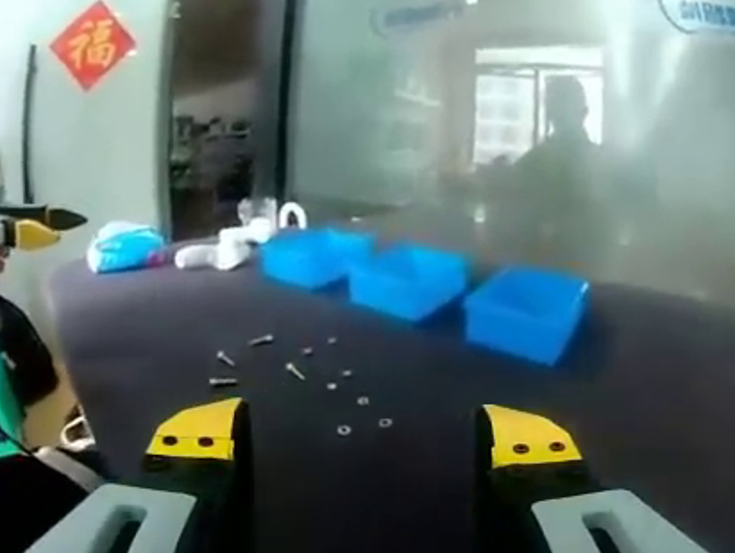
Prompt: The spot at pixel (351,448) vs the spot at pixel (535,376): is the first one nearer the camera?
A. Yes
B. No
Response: A

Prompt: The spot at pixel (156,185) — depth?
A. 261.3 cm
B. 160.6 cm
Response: B

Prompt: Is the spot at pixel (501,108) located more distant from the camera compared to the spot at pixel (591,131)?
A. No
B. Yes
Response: B

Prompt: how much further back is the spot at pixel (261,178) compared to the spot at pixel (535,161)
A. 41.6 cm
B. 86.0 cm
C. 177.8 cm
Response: A

